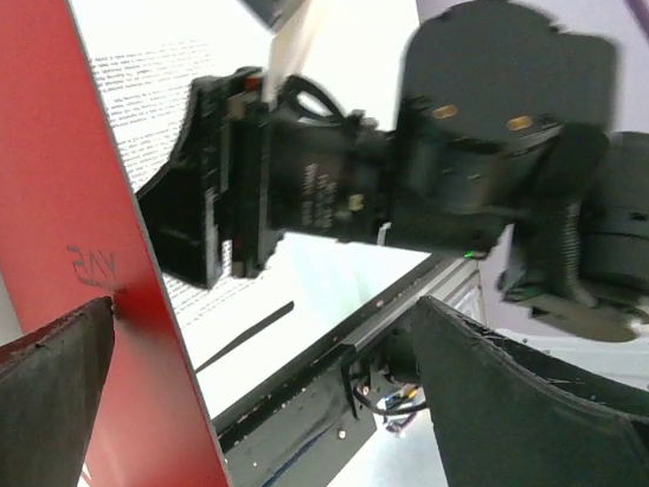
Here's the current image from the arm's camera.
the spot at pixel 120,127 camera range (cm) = 36.5
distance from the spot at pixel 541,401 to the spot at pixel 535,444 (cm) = 0.8
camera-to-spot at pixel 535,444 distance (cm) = 8.6
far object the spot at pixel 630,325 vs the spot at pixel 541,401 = spot at pixel 630,325
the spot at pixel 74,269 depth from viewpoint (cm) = 17.4
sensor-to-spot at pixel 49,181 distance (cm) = 16.1
